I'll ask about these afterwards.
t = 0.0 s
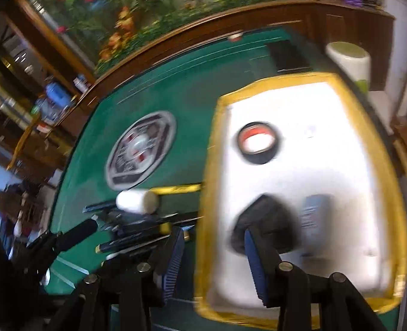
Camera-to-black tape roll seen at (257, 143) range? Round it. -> about 24 centimeters
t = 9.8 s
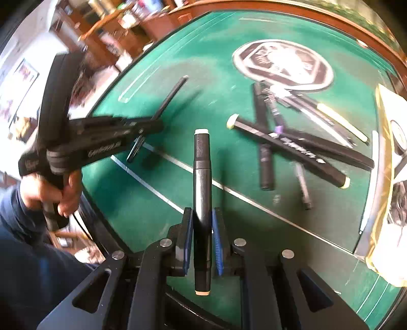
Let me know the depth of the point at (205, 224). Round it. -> about 11 centimeters
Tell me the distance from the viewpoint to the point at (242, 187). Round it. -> about 16 centimeters
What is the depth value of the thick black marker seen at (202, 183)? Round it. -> about 12 centimeters
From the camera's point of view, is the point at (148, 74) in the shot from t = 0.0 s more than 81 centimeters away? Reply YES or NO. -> NO
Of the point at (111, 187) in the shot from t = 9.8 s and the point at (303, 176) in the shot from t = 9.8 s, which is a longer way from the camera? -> the point at (111, 187) in the shot from t = 9.8 s
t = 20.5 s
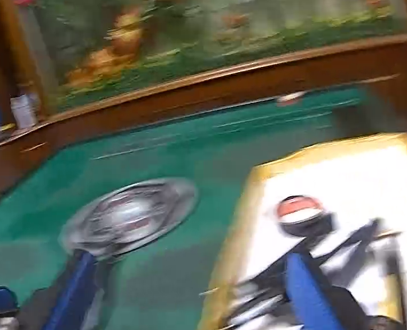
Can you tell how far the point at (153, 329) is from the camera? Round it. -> about 28 centimeters
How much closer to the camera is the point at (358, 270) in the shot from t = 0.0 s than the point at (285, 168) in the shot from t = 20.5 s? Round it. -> 31 centimeters
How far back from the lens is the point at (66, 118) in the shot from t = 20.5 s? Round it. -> about 164 centimeters
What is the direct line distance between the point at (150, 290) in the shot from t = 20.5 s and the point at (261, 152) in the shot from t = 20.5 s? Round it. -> about 30 centimeters
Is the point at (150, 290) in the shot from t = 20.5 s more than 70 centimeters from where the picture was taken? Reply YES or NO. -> NO
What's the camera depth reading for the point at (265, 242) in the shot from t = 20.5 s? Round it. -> about 34 centimeters
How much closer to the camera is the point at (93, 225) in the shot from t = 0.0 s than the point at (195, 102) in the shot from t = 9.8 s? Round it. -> 5 centimeters
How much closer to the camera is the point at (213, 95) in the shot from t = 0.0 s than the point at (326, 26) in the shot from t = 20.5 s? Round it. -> 99 centimeters
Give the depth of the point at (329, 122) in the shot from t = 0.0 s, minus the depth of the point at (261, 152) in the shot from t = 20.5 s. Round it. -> -36 centimeters
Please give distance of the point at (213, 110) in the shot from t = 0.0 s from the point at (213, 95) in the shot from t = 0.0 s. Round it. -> about 5 centimeters
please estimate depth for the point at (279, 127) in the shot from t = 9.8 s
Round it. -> about 14 centimeters
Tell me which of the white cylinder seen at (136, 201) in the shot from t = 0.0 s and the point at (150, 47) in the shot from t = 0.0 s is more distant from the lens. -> the point at (150, 47) in the shot from t = 0.0 s
